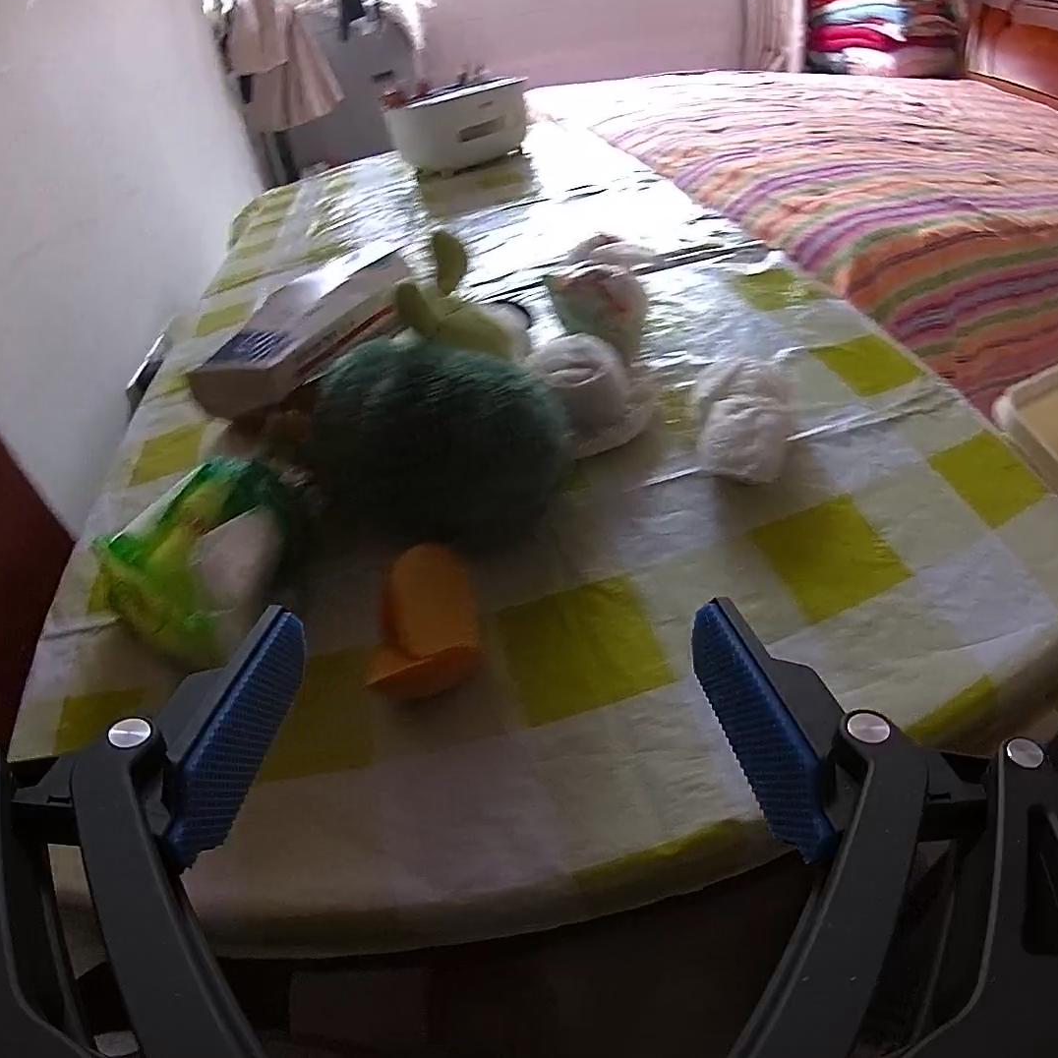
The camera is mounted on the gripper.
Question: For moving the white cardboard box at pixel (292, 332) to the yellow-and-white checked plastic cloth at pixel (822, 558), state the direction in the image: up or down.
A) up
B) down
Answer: B) down

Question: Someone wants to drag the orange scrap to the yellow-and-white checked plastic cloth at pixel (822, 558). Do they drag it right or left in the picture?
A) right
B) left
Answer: A) right

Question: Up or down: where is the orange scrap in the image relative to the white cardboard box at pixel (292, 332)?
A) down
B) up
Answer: A) down

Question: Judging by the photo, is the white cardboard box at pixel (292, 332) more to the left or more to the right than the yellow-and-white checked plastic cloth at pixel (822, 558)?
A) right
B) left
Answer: B) left

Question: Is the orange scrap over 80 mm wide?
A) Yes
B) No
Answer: B) No

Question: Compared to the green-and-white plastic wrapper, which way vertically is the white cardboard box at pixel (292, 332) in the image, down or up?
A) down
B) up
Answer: B) up

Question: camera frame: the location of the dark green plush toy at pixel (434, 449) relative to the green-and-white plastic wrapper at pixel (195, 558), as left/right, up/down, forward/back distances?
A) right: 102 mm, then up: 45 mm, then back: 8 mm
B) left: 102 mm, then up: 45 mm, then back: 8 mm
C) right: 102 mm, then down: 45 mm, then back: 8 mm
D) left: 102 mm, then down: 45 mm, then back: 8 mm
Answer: A) right: 102 mm, then up: 45 mm, then back: 8 mm

